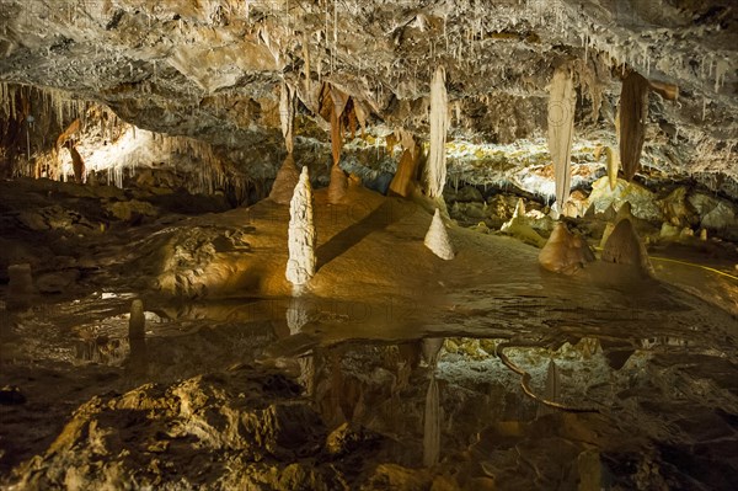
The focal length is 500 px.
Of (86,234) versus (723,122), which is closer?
(723,122)

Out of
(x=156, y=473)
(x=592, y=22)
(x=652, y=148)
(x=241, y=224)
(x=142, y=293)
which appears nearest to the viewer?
(x=156, y=473)

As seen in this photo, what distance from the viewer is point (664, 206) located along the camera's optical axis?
20.0 m

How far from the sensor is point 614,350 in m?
6.18

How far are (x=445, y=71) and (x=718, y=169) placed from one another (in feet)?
33.5

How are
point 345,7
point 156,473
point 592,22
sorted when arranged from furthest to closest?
point 345,7 > point 592,22 > point 156,473

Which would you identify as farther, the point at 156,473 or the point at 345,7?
the point at 345,7

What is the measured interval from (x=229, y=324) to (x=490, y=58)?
6.82 m

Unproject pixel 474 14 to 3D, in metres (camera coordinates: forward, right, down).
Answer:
(7.46, 1.57, -3.46)

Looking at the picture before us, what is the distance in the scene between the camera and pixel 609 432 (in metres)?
3.98

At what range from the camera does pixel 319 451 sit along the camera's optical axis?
355 centimetres

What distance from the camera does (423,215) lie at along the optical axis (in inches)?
564

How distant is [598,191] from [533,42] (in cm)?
1456

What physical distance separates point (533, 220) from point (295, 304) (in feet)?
44.7

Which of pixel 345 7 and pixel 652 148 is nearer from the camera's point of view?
pixel 345 7

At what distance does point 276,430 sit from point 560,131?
877 centimetres

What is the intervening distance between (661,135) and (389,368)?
1161cm

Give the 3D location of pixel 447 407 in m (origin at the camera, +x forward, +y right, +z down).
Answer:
(4.30, 0.68, 1.40)

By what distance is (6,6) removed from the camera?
7449 mm

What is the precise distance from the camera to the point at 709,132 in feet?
34.9

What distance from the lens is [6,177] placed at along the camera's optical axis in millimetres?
17031

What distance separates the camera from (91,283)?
383 inches

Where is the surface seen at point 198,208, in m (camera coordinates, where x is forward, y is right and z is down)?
(18.80, -6.43, -1.39)
